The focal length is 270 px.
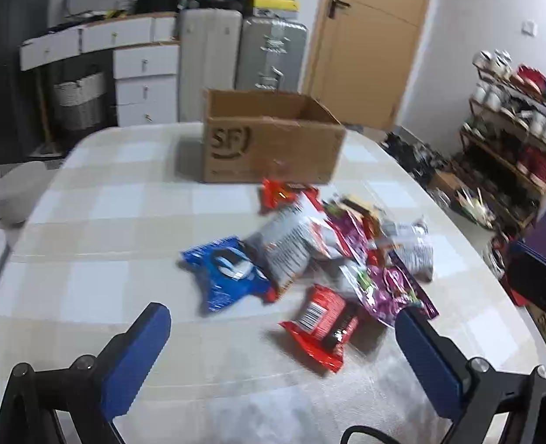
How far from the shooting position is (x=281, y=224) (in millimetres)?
299

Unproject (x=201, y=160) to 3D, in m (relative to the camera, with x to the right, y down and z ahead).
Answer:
(-0.132, -0.113, 0.472)

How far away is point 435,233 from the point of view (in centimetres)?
39.8

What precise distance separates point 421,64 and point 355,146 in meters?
2.65

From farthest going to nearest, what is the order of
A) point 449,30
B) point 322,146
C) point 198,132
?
point 449,30, point 198,132, point 322,146

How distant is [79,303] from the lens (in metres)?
0.22

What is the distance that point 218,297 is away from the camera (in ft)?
0.83

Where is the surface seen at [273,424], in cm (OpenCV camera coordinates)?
(-0.2, 16.3, 17.2)

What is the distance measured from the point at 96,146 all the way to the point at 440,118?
9.160 ft

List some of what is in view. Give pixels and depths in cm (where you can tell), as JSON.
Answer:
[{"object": "red packet", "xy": [320, 331], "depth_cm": 23.4}, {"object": "blue packet", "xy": [227, 276], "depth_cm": 27.0}, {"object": "open cardboard box", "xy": [273, 146], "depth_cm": 40.7}, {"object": "table", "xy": [115, 225], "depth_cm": 31.7}, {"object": "shoe rack", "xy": [518, 138]}]

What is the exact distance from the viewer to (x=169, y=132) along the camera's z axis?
1.820ft

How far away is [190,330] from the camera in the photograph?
0.23 meters

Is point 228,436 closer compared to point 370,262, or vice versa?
point 228,436

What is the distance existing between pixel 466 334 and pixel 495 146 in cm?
184.4

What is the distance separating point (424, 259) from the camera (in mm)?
292

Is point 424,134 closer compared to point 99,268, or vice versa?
point 99,268

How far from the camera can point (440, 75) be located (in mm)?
2037

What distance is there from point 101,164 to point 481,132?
2180 millimetres
